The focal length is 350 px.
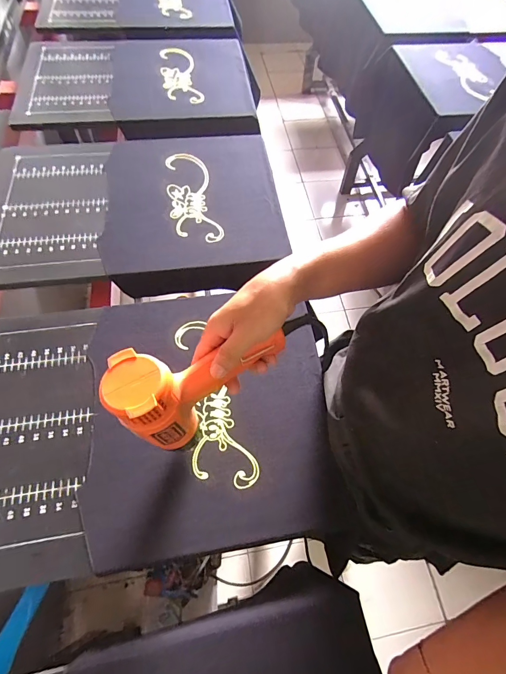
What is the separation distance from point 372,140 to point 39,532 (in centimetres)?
208.5

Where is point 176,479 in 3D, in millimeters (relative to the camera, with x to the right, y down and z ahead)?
(-106, 201, 492)

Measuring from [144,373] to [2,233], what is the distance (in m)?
0.589

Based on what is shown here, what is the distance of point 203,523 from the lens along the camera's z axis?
46.4cm

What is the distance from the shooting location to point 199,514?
1.543 ft

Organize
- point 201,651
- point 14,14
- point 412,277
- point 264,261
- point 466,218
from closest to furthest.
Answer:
point 466,218, point 412,277, point 201,651, point 264,261, point 14,14

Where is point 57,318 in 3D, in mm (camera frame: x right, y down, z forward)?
(-333, -30, 612)

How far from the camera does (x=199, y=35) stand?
1.179 meters

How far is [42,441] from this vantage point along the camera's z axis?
0.516m

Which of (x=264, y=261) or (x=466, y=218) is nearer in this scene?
(x=466, y=218)

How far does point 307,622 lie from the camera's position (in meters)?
0.416

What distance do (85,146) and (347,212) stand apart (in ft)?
5.666

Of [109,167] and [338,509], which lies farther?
[109,167]

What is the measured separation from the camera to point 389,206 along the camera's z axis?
2247mm

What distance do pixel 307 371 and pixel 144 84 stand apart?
94.9cm

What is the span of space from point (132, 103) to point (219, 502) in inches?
38.37

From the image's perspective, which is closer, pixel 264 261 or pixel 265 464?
pixel 265 464

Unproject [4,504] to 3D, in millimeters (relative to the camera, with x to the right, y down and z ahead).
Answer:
(-330, 224, 476)

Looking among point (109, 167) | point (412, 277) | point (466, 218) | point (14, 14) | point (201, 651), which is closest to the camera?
point (466, 218)

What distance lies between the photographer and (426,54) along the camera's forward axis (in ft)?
3.843

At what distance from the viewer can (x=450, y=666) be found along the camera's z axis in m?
0.357

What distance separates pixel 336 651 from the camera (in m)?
0.406

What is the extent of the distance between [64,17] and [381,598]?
2.231 m
